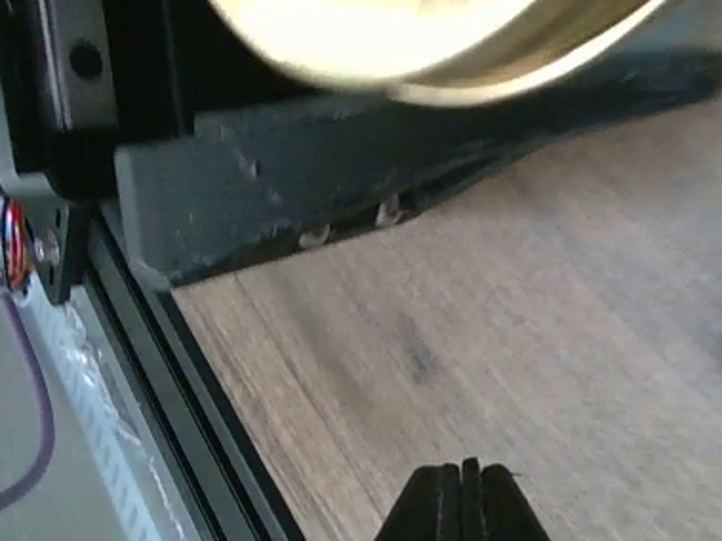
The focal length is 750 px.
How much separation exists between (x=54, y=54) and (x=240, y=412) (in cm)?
15.3

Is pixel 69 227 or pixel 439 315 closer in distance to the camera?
pixel 439 315

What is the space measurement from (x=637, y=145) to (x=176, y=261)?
0.237 ft

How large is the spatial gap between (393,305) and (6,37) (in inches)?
3.72

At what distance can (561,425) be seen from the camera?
13.7 centimetres

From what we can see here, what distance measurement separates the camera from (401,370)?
0.175m

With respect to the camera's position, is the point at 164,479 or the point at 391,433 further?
the point at 164,479

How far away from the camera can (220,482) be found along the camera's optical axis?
0.865 ft

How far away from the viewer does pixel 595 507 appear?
0.134 meters

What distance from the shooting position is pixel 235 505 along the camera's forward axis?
0.257 meters

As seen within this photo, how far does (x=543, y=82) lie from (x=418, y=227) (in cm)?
10.8

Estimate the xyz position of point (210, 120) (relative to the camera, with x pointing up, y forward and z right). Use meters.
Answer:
(0.019, 0.096, -0.019)

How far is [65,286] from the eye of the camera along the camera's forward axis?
35.7 centimetres

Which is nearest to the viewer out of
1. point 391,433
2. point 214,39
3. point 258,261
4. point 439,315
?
point 258,261

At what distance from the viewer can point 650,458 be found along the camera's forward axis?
0.122 metres

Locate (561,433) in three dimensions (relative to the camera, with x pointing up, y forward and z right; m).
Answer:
(-0.031, 0.137, 0.038)

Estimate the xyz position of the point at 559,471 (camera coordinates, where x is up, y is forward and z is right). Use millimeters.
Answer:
(-38, 139, 38)

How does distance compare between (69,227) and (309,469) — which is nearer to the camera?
(309,469)

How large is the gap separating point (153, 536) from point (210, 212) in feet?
0.871

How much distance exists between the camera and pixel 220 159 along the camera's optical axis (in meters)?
0.096

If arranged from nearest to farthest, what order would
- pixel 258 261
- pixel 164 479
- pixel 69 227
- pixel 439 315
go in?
1. pixel 258 261
2. pixel 439 315
3. pixel 164 479
4. pixel 69 227

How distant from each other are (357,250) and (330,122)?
90mm

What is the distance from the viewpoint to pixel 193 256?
9.8cm
